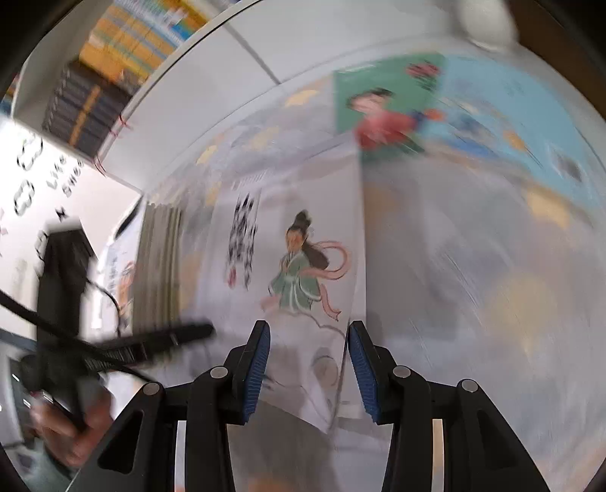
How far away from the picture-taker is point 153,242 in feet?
0.950

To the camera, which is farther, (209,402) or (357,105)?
(357,105)

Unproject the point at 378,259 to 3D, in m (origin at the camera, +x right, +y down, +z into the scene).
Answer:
(0.053, -0.006, 0.165)

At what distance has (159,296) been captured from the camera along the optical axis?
0.271 meters

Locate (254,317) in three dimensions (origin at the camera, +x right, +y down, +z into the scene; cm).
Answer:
(-4.6, 4.5, 20.5)

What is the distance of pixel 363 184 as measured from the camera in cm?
19.0

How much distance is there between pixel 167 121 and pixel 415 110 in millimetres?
488

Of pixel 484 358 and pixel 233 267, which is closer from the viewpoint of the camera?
pixel 484 358

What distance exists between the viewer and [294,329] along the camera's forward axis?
0.585 ft

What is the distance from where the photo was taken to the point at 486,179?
135mm

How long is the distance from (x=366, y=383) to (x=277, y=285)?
0.426ft

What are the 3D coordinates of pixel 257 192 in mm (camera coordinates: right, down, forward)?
(-55, -85, 252)

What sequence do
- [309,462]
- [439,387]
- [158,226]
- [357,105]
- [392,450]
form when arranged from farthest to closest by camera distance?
[158,226]
[357,105]
[309,462]
[439,387]
[392,450]

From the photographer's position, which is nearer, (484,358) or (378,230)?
(484,358)

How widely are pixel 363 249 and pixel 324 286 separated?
0.040m

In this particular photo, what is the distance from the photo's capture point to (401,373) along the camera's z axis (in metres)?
0.075

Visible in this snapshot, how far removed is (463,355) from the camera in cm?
11.7

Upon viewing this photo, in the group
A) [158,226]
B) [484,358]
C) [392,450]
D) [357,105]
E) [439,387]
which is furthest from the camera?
[158,226]

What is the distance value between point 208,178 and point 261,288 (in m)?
0.247

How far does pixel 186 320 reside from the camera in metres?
0.257

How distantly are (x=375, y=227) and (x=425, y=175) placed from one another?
6.4 cm

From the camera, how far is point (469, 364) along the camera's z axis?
113 millimetres

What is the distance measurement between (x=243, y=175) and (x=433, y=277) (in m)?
0.256
